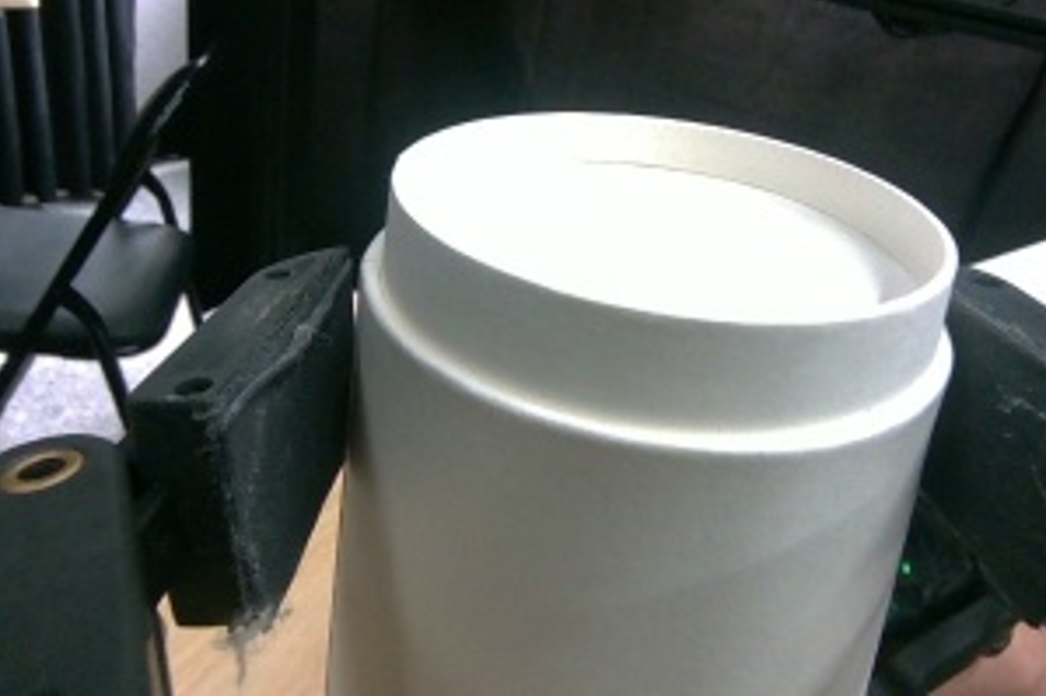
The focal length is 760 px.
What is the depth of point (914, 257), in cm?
8.7
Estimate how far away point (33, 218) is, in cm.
118.0
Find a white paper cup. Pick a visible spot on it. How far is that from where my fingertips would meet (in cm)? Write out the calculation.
Where the fingertips would meet: at (614, 328), depth ≈ 11.4 cm
White paper cup: at (655, 348), depth ≈ 6.3 cm
Forward = object depth - fingertip depth = 6.3 - 11.4 = -5.1 cm
Right of the fingertips ≈ -0.1 cm
Down from the fingertips ≈ -0.2 cm
Distance = sqrt(forward^2 + right^2 + down^2) = sqrt((-5.1)^2 + (-0.1)^2 + (-0.2)^2) = 5.1 cm
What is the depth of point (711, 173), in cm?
11.7
